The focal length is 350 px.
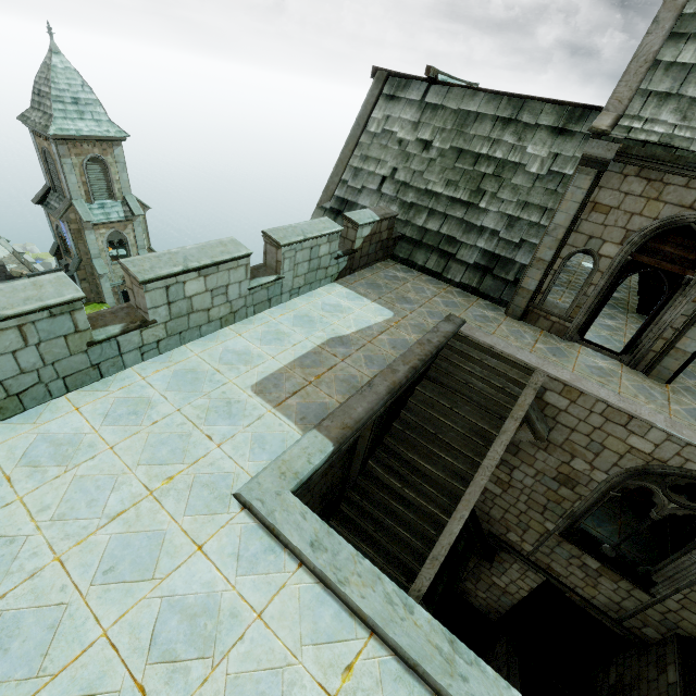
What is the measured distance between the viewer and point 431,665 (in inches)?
143

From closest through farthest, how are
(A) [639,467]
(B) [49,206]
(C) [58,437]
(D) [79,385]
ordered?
(C) [58,437]
(D) [79,385]
(A) [639,467]
(B) [49,206]

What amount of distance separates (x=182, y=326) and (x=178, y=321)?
0.51 feet

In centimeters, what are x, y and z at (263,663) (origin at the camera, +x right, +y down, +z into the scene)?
(-85, 318, 351)

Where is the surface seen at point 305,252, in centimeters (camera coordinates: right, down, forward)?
(-110, -244, 894)

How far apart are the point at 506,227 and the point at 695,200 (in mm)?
4567

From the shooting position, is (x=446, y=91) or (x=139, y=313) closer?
(x=139, y=313)

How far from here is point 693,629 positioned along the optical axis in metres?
8.91

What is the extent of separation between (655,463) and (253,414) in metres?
8.95

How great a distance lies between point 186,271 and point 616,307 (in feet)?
46.9

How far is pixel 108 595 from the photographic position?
3742 mm

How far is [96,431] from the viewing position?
529cm

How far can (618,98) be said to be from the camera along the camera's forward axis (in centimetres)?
794

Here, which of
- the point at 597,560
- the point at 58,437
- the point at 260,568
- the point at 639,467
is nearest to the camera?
the point at 260,568

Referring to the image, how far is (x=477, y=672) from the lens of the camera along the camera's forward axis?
144 inches

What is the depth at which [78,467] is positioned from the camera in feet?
15.8

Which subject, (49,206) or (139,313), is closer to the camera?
(139,313)

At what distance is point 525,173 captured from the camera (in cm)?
1124

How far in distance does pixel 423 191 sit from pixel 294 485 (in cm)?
1136

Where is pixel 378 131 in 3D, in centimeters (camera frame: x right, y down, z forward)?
(121, -847, 1359)

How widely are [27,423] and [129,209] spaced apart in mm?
34084

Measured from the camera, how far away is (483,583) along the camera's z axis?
513 inches

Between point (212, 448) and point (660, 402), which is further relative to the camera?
point (660, 402)
